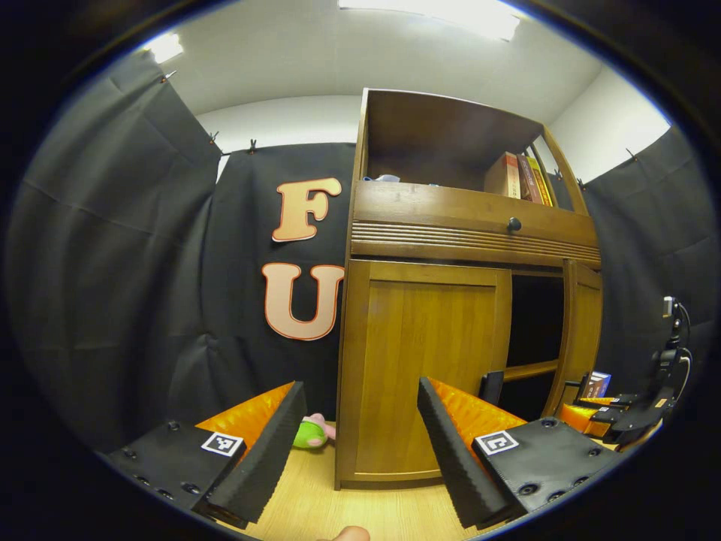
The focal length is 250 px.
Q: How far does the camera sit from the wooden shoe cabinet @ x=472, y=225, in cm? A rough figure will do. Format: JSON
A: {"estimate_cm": 38}
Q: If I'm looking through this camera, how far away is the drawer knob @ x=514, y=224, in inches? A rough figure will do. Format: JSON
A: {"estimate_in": 14}
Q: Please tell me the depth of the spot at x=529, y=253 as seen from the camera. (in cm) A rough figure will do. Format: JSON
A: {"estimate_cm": 37}
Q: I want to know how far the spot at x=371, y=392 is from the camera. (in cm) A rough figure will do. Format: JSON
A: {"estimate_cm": 34}
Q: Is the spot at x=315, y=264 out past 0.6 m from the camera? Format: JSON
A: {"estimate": true}
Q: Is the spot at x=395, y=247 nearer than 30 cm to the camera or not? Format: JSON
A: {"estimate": false}
